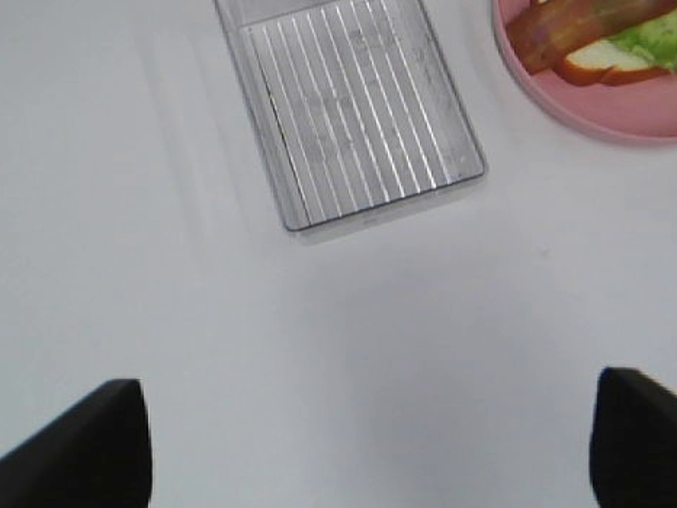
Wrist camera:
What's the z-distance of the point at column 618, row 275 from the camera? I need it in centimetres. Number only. 46.5
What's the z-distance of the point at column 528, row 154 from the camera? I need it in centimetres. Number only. 48.9
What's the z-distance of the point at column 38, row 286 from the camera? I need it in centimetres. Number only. 48.2
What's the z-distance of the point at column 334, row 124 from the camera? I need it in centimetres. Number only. 50.1
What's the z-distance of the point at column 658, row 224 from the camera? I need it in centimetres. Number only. 47.2
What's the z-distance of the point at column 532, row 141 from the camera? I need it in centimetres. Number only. 49.1
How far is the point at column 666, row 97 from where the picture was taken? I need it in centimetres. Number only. 48.8
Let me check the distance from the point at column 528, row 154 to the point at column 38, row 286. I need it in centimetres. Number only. 33.9
